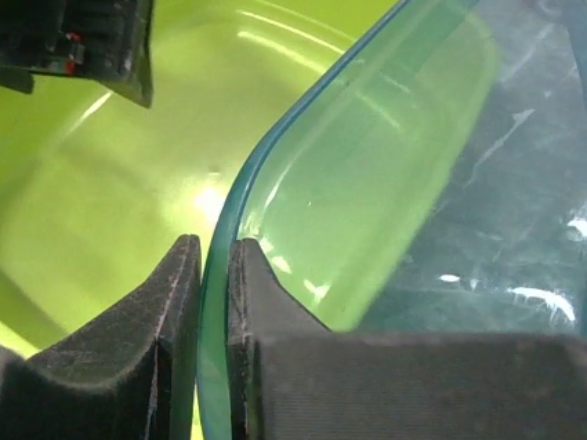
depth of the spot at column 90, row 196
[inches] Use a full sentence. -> The spot at column 90, row 196 appears at a camera distance of 16 in.
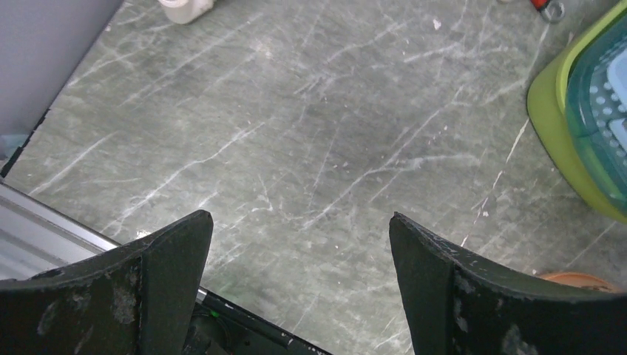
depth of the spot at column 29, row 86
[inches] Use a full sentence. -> The spot at column 29, row 86 appears at a camera distance of 13 in.
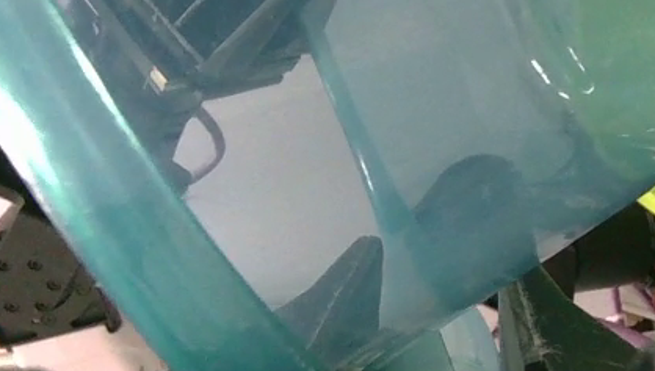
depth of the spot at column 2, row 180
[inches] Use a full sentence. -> The spot at column 2, row 180 appears at a camera distance of 14 in.
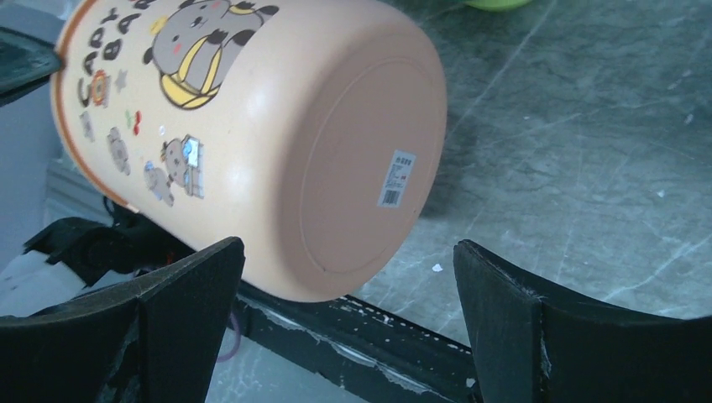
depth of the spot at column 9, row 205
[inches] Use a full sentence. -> The spot at column 9, row 205 appears at a camera distance of 24 in.
